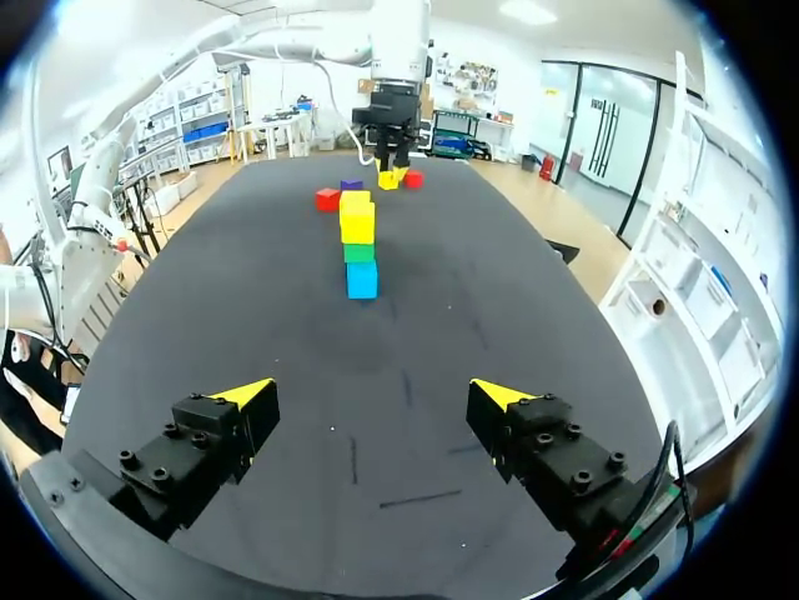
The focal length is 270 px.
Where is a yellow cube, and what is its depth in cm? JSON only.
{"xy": [358, 215], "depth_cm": 22.9}
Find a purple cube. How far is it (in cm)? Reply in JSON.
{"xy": [351, 184], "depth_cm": 44.9}
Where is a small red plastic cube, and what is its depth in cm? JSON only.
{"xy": [415, 178], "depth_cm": 50.8}
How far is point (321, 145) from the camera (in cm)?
363.7
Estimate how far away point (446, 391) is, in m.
0.20
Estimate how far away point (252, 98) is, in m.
3.00
